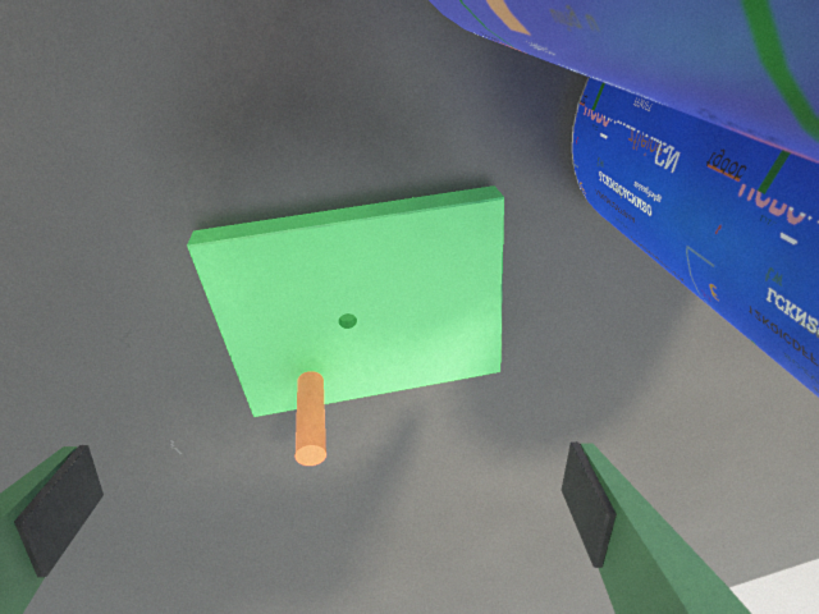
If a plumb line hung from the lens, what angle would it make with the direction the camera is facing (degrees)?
35

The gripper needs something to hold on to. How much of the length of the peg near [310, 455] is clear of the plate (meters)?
0.029

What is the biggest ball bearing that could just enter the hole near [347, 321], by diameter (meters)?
0.005

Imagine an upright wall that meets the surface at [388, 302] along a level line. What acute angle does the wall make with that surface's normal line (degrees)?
0

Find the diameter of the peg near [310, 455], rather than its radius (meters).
0.008

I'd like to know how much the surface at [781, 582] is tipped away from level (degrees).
90

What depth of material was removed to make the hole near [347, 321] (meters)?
0.004

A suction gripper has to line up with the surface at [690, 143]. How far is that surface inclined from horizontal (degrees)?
90

